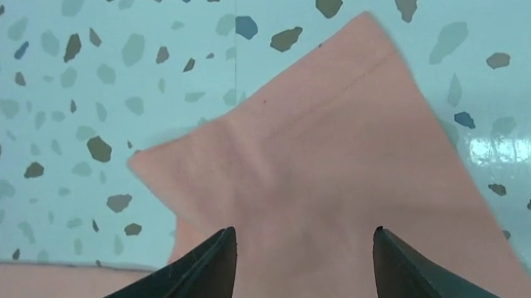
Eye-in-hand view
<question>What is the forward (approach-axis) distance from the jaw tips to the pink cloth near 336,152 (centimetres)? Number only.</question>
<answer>7.6</answer>
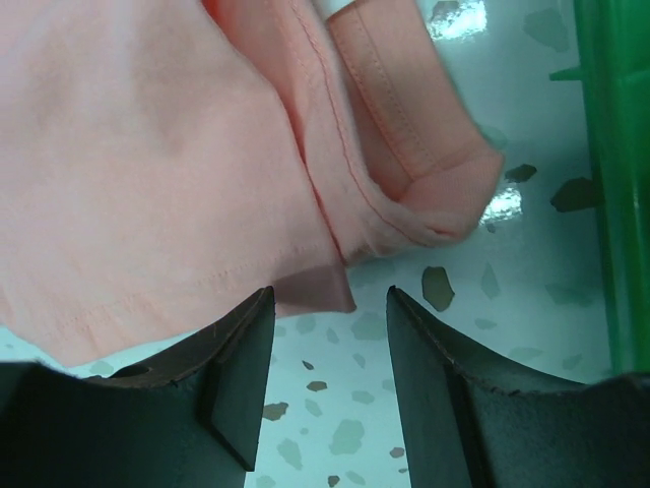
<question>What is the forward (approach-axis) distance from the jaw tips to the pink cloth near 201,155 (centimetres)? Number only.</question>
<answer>3.9</answer>
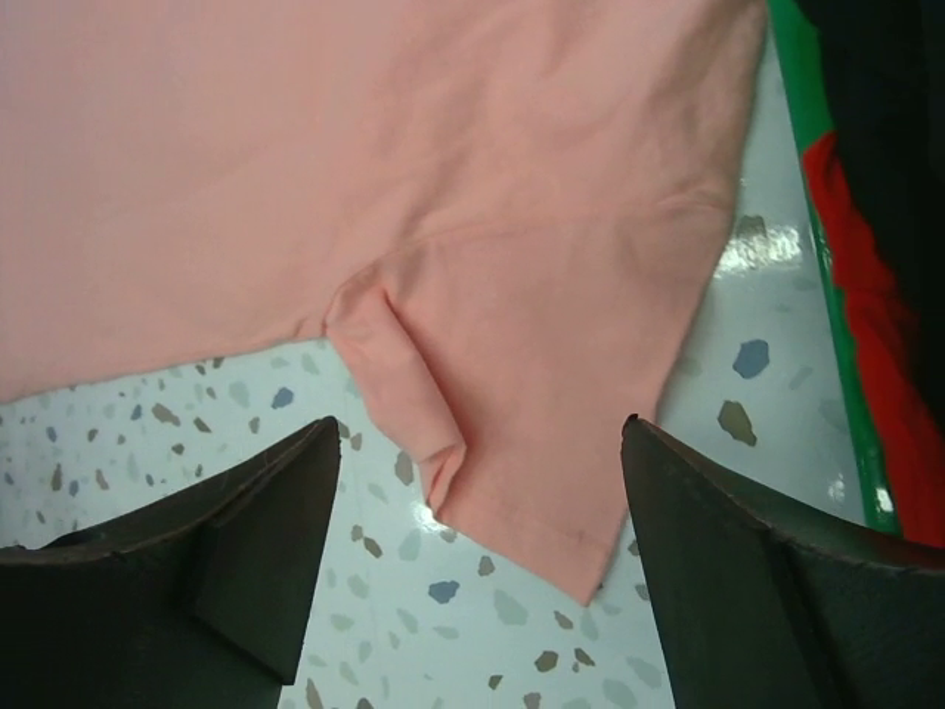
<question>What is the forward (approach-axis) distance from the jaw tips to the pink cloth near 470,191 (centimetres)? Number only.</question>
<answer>16.2</answer>
